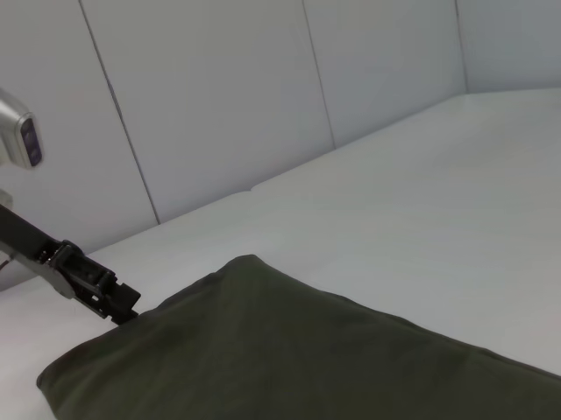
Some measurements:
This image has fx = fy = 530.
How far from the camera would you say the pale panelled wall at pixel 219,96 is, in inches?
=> 35.2 in
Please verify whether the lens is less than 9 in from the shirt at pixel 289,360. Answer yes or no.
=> No
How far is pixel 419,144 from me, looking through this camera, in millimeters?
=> 908 mm
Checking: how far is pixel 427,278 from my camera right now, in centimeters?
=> 46.7 cm
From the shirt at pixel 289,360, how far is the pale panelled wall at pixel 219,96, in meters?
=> 0.591 m
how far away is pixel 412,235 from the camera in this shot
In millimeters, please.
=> 560 mm
